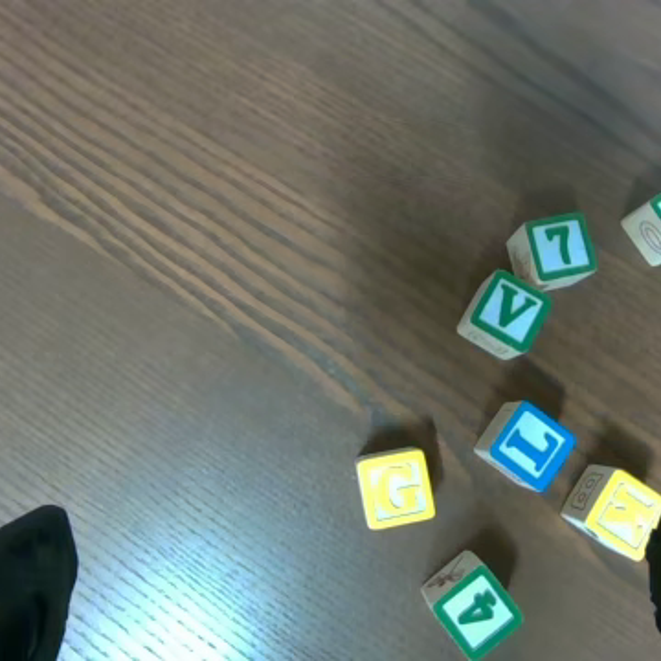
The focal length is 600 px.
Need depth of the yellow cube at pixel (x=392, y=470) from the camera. I'd estimate 10.3 inches.
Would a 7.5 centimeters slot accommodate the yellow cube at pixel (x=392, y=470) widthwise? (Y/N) Y
